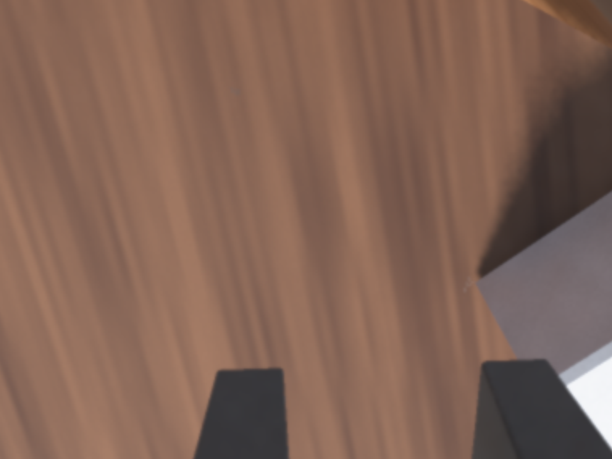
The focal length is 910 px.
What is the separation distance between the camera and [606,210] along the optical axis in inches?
5.55

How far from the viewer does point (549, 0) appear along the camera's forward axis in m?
0.100

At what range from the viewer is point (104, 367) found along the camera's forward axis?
15.1cm

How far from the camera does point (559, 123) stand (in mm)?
140

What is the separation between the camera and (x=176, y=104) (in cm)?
13.4
